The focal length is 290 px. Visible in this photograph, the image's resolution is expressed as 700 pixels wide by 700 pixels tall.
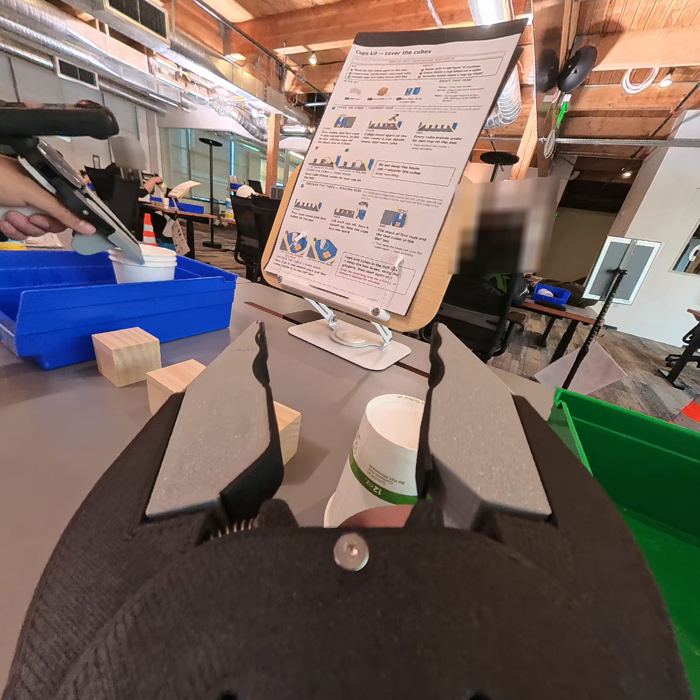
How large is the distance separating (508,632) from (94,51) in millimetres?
7901

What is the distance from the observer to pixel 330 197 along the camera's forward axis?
0.50m

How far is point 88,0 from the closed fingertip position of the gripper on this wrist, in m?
5.44

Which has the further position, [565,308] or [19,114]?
[565,308]

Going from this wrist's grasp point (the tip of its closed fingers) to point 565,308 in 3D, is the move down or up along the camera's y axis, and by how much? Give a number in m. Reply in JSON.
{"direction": "up", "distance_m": 0.265}

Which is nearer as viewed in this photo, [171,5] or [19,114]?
[19,114]

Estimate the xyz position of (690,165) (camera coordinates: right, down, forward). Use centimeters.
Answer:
(521.8, -282.6, 450.3)

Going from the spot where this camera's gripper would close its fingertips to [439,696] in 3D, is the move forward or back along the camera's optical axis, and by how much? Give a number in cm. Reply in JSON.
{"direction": "back", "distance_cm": 11.6}

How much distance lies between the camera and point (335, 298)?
0.46 m

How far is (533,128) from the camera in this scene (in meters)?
3.79

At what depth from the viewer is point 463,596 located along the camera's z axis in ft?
0.15

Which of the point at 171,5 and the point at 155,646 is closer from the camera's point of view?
the point at 155,646

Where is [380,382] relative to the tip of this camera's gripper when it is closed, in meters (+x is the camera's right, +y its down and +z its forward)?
(0.050, 0.067, 0.318)

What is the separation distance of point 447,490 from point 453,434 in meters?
0.01

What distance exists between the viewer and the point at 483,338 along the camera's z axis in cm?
179.0

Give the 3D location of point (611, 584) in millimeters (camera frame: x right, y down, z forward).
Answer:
(44, 40, 49)

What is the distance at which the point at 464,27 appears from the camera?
0.46m

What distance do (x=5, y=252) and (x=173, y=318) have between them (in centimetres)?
24.0

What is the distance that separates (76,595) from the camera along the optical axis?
0.156 feet

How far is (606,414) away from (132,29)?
5.61 m

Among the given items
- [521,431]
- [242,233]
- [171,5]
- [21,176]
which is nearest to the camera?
[521,431]

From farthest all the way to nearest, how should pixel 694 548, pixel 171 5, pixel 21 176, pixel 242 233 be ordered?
pixel 171 5 > pixel 242 233 > pixel 21 176 > pixel 694 548

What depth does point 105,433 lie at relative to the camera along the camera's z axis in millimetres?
284

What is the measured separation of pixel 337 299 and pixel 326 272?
0.203ft

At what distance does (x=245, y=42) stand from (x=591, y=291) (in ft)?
20.02

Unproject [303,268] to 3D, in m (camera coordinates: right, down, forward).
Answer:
(-0.080, -0.140, 0.508)

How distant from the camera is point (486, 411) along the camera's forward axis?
0.08 meters
